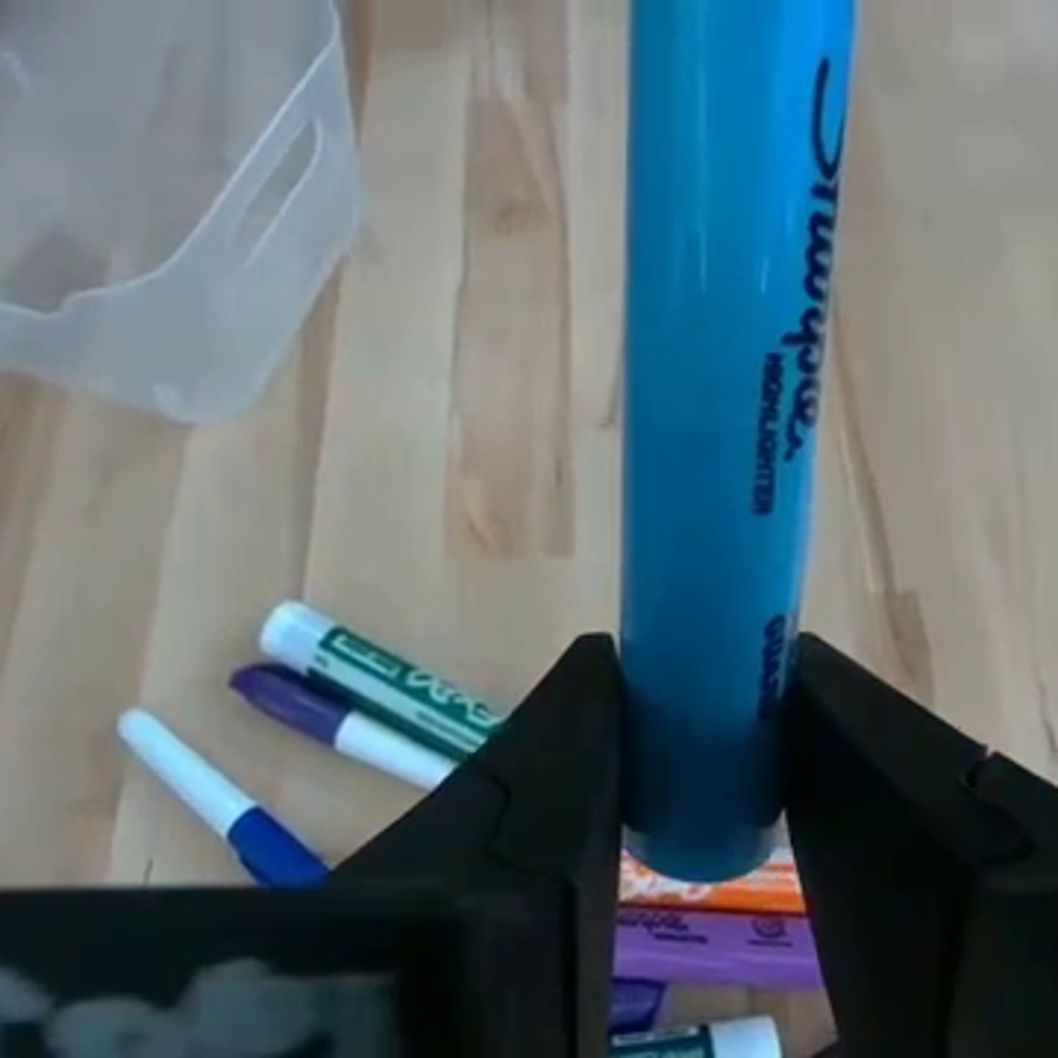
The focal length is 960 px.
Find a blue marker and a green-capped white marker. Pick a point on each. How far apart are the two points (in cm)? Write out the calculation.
Blue marker: pixel (736, 60), depth ≈ 6.6 cm
Green-capped white marker: pixel (409, 700), depth ≈ 27.3 cm
Gap across the image ≈ 10.8 cm
Depth gap = 27.3 − 6.6 = 20.7 cm
Straight-line distance = √(gap across the image² + depth gap²) = √(10.8² + 20.7²) = 23.3 cm
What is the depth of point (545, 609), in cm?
30.4
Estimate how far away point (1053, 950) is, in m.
0.050
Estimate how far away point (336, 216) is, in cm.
35.5
